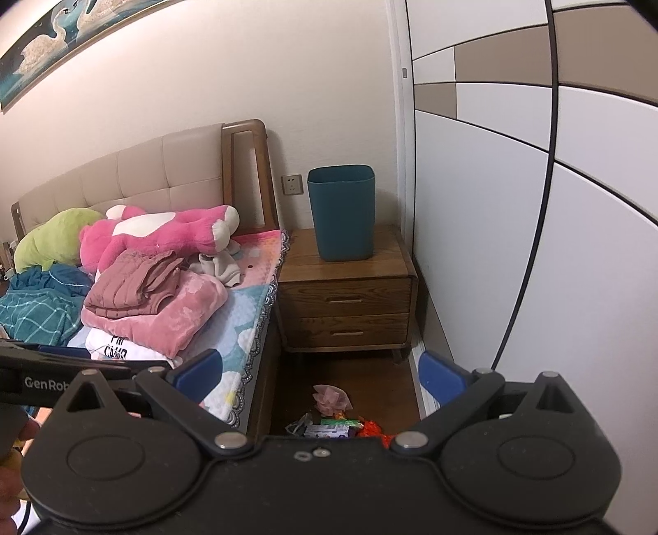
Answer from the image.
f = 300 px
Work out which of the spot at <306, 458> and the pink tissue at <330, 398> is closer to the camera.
The spot at <306, 458>.
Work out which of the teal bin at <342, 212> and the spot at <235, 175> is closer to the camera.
The teal bin at <342, 212>.
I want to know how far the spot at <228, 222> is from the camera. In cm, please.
I'd estimate 104.8 centimetres.
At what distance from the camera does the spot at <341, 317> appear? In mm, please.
The spot at <341, 317> sits about 1105 millimetres away.
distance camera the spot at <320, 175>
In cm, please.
Somewhere near 110.0 centimetres.
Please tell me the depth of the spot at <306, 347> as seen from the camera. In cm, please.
Its depth is about 120.3 centimetres.
